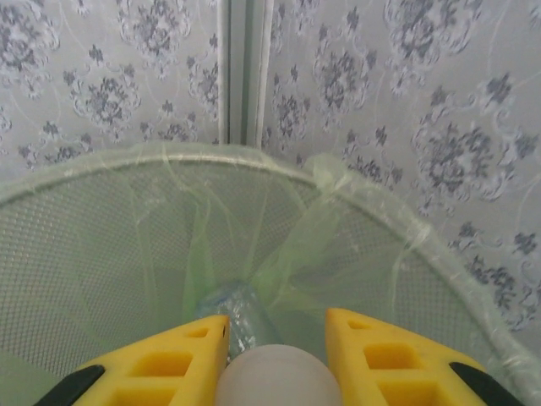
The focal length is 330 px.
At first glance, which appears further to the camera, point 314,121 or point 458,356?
point 314,121

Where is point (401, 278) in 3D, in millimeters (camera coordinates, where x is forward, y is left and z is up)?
(167, -66, -38)

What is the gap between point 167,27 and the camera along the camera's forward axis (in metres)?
0.314

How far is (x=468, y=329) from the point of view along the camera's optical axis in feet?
0.461

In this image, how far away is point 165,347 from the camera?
71 mm

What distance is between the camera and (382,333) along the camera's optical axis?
0.075m

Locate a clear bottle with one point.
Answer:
[241,315]

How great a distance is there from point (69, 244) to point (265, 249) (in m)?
0.114

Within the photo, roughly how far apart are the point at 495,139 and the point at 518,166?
0.018 m

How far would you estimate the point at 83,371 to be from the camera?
6.2 cm

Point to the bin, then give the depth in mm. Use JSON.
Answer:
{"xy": [101, 254], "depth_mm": 192}

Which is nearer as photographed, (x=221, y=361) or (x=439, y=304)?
(x=221, y=361)

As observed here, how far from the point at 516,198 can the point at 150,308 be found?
25.1cm

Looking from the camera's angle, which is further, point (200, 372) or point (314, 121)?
point (314, 121)

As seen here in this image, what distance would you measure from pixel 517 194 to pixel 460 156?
0.038 meters

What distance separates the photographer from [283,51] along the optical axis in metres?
0.319

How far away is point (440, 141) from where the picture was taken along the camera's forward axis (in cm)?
21.0

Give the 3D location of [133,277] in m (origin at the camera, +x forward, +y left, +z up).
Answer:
(0.218, 0.092, -0.049)

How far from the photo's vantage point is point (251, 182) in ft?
0.629
